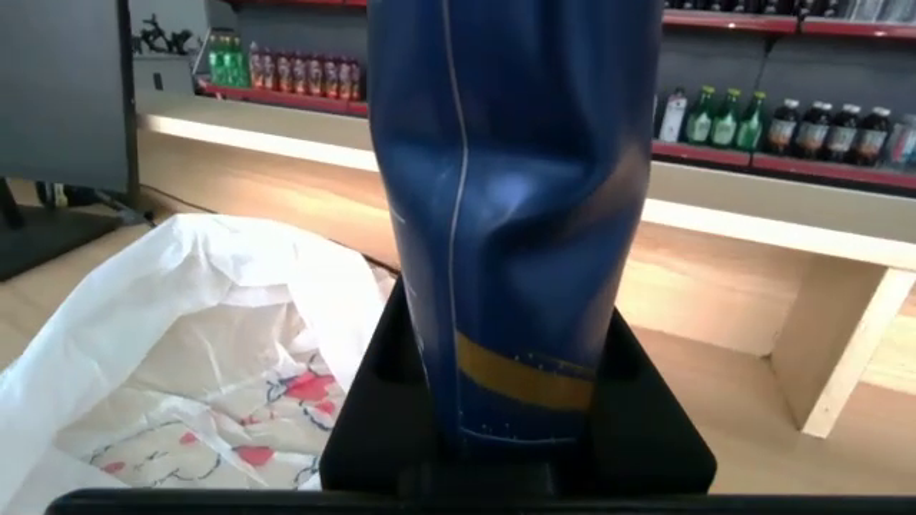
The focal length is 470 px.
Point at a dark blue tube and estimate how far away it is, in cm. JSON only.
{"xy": [513, 79], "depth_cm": 4.5}
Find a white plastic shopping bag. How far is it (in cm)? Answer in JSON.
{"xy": [179, 378], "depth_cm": 39.9}
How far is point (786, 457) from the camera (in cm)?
37.0
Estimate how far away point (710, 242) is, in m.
0.448
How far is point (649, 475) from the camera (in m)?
0.065
